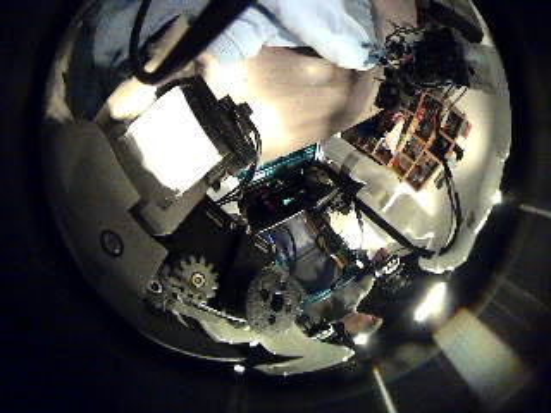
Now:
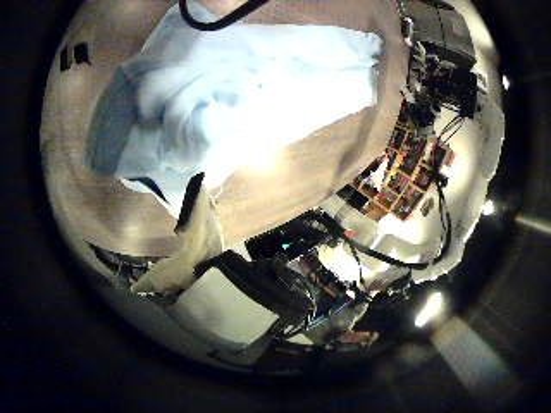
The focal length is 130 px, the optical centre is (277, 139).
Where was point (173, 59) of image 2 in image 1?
out of view
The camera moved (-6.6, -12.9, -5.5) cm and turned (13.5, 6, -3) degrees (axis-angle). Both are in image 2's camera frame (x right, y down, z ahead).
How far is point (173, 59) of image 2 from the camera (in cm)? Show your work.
In image 1: out of view, so can't triangulate
Depth by eye ≈ 9.0 cm
